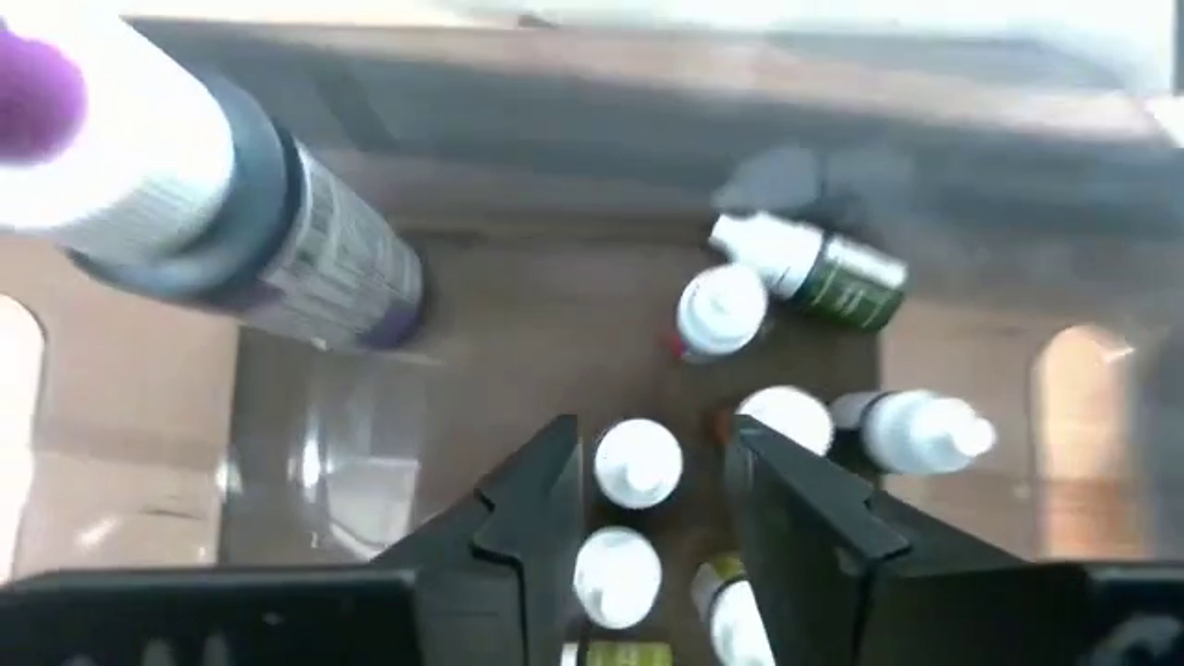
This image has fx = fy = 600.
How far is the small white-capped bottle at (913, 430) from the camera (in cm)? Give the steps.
Physical span ≈ 1.8 cm
Edges: (913, 391), (913, 472)
Span in the image = 472 - 391 = 81 px
Distance = focal length · physical span / span in the image = 600 · 1.8 / 81 = 13.3 cm
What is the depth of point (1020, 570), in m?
0.04
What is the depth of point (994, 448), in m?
0.16
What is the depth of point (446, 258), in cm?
16.4
